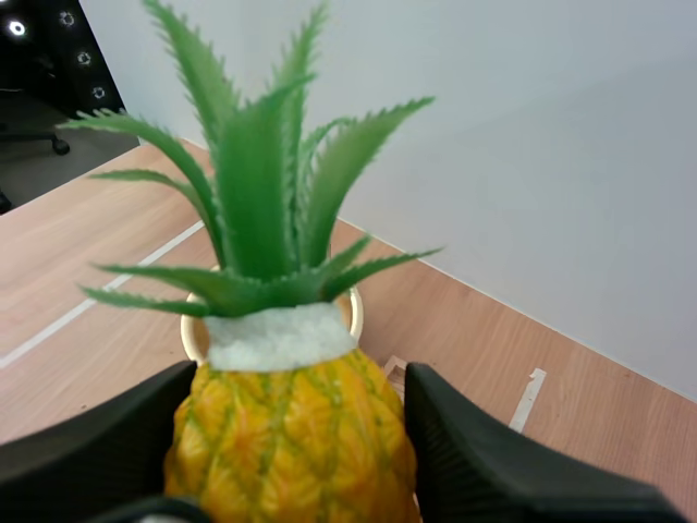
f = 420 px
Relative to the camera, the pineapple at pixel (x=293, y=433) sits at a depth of 7.8 centimetres.
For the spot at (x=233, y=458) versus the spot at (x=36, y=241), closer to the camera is the spot at (x=233, y=458).
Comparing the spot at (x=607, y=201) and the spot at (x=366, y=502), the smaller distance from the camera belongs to the spot at (x=366, y=502).
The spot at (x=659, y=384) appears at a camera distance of 43.0 centimetres.
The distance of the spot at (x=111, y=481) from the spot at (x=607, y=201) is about 38.6 centimetres.
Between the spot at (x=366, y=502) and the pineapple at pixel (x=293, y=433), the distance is 1.9 centimetres.
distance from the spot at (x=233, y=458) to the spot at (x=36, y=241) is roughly 58.7 centimetres
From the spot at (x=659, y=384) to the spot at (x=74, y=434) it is 51.8 centimetres.
